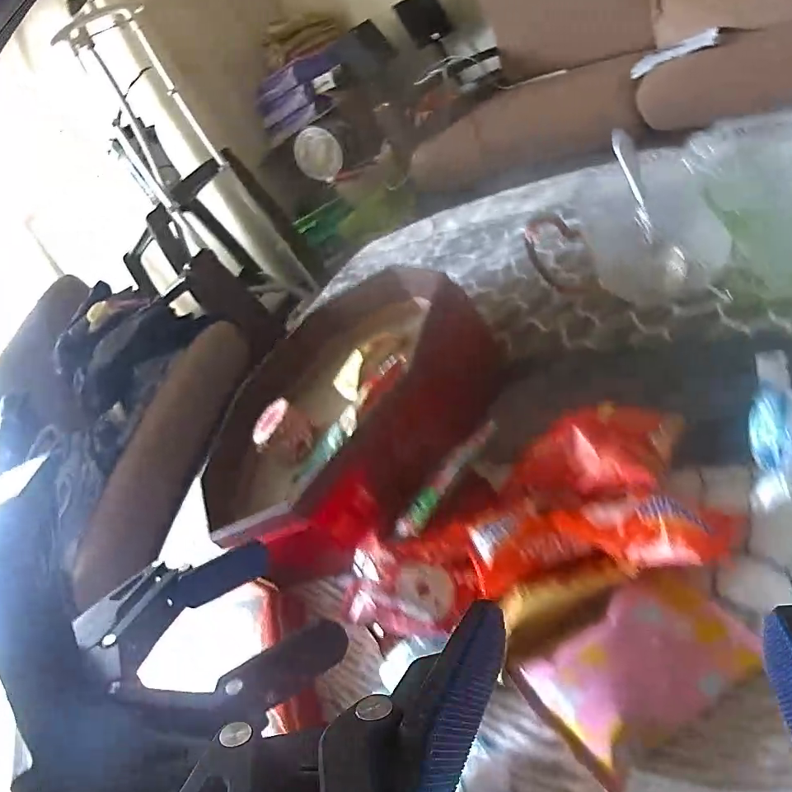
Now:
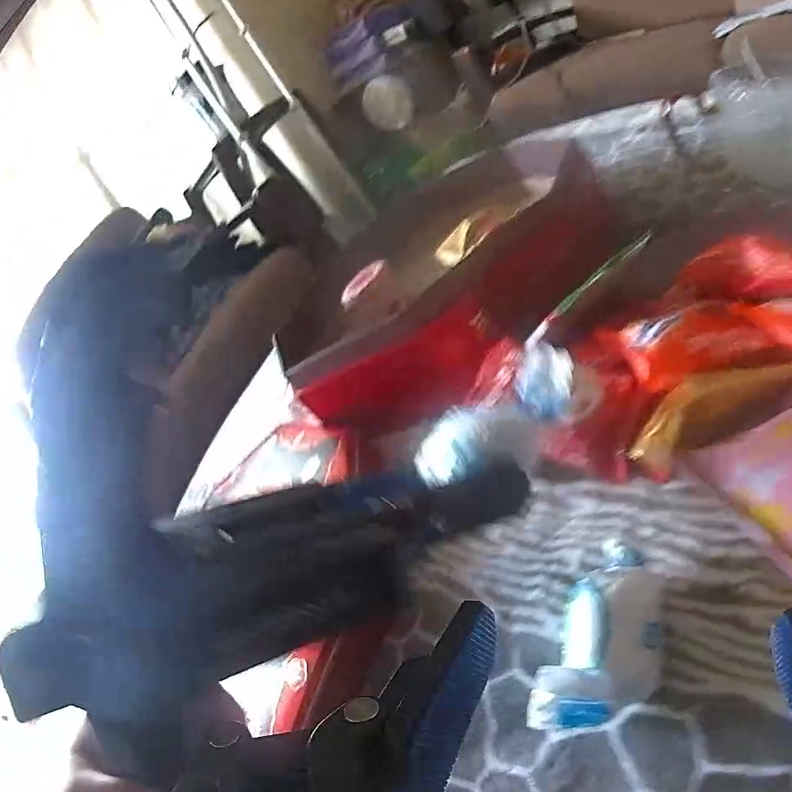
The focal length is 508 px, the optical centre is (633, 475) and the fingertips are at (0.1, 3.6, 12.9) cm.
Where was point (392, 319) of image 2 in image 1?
[291, 499]
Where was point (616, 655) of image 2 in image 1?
out of view
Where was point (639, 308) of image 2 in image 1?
[489, 494]
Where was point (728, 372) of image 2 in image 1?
[555, 581]
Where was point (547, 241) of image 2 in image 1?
[421, 398]
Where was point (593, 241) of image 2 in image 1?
[466, 389]
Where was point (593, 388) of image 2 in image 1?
[445, 588]
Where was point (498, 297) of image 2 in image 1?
[377, 470]
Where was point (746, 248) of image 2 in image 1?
[578, 437]
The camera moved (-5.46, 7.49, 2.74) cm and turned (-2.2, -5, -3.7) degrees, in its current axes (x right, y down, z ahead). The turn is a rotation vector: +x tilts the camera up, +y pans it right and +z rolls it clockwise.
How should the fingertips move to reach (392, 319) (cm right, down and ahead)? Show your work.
Match in image 1: (291, 499)
Lens distortion: too large to triangulate
Depth by eye ≈ 22.3 cm
Right of the camera ≈ -11.9 cm
Down from the camera ≈ -7.8 cm
Offset = (right, down, depth) - fingertips = (-11.9, -7.8, 22.3) - (0.1, 3.6, 12.9) = (-12.0, -11.4, 9.4) cm
Between the fingers? no
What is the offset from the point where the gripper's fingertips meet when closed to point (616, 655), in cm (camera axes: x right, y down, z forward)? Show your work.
Match in image 1: out of view, so can't triangulate
Depth by eye ≈ 14.5 cm
Right of the camera ≈ -0.5 cm
Down from the camera ≈ 5.4 cm
Offset = (right, down, depth) - fingertips = (-0.5, 5.4, 14.5) - (0.1, 3.6, 12.9) = (-0.6, 1.8, 1.6) cm
Between the fingers? no
